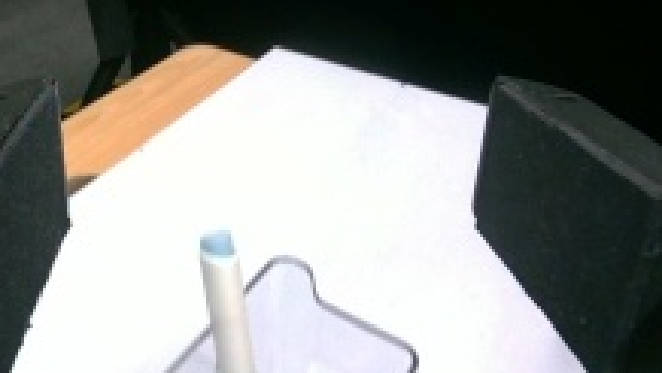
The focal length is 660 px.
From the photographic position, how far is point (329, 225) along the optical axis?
0.429 metres

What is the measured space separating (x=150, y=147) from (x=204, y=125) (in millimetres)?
49

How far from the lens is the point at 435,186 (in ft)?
1.544

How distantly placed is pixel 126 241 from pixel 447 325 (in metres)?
0.195

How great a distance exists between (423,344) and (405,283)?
4.4 centimetres

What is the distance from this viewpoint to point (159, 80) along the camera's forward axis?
1.960 feet

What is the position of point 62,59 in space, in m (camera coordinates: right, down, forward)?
(-0.843, -0.400, 1.955)

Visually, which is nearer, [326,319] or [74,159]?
[326,319]

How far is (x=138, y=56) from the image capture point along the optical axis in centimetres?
149.0

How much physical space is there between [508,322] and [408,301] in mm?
53

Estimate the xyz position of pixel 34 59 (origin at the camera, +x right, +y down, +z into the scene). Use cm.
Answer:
(-93.1, -40.1, 194.5)

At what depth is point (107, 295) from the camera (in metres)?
0.363

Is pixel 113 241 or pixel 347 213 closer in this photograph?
pixel 113 241

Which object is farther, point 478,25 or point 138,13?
point 138,13

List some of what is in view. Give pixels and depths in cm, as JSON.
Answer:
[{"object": "white pen", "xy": [238, 371], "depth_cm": 22.0}]

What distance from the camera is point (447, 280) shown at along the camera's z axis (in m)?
0.400

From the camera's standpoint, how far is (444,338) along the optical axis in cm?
36.6

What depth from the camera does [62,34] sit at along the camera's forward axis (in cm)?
208.6
